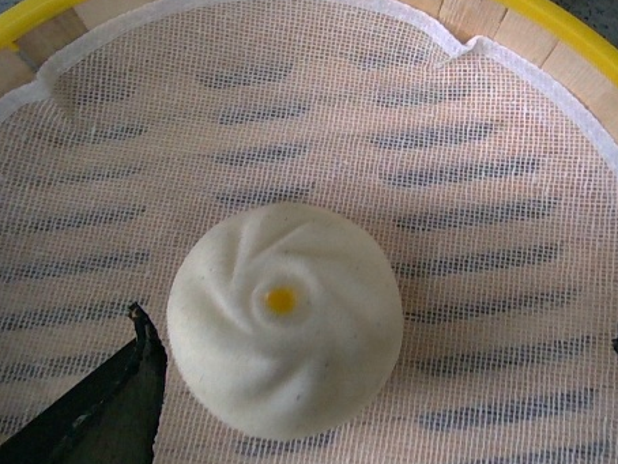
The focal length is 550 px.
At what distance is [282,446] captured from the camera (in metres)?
0.138

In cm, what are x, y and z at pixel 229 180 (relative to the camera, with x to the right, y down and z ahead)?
(-2.3, -1.5, 15.9)

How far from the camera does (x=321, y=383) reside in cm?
11.4

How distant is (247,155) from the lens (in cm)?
16.0

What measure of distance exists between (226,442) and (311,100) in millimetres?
98

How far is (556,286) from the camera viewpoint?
146 millimetres

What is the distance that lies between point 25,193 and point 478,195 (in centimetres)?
12.7

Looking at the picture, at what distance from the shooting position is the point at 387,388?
0.142 meters

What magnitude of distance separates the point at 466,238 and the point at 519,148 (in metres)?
0.030

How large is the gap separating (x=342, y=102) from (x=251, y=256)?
6.6 cm

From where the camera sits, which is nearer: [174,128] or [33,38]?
[33,38]

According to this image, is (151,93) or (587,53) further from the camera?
(151,93)

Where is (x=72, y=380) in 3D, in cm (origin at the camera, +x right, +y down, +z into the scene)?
(-6.0, 3.8, 14.2)

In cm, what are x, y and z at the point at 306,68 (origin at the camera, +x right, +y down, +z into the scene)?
(0.0, -4.9, 16.3)

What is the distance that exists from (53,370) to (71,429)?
0.079m

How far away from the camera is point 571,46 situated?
5.28 inches

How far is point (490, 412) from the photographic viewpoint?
13.9cm

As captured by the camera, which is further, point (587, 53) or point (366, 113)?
point (366, 113)

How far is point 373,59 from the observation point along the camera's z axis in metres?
0.162

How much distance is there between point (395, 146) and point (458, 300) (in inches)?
1.88

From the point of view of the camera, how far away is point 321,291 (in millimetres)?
115
